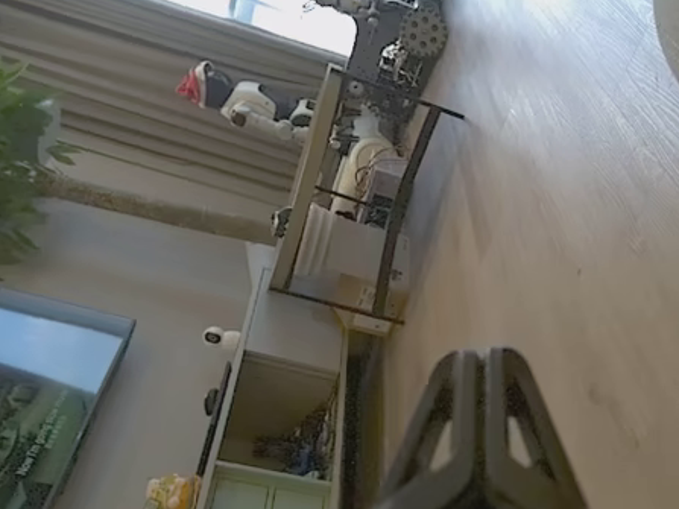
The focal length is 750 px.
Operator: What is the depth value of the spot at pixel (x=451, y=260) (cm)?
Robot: Around 213.2 cm.
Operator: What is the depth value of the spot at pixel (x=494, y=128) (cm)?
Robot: Around 202.2 cm.
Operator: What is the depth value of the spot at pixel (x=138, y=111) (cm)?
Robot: Around 392.1 cm.
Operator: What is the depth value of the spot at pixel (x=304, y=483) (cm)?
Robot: Around 207.6 cm.
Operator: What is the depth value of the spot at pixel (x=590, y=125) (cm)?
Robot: Around 131.6 cm.
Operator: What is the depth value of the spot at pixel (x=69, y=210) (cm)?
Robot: Around 345.9 cm.
